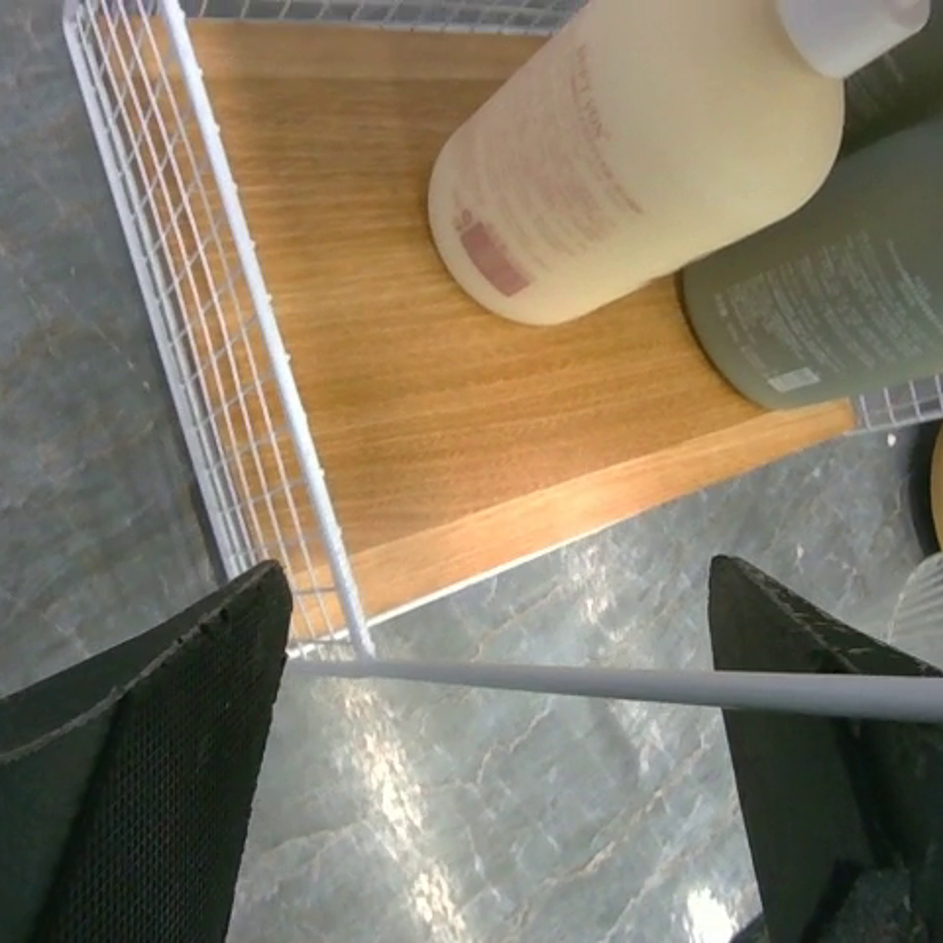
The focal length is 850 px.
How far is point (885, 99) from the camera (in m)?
0.31
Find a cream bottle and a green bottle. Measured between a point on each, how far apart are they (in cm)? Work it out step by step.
Cream bottle: at (651, 142), depth ≈ 21.5 cm
Green bottle: at (928, 266), depth ≈ 27.7 cm
Difference across the image ≈ 10.3 cm
Depth difference = 27.7 − 21.5 = 6.2 cm
Distance = √(difference across the image² + depth difference²) = √(10.3² + 6.2²) = 12.0 cm
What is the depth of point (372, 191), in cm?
28.9
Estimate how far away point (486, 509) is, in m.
0.30
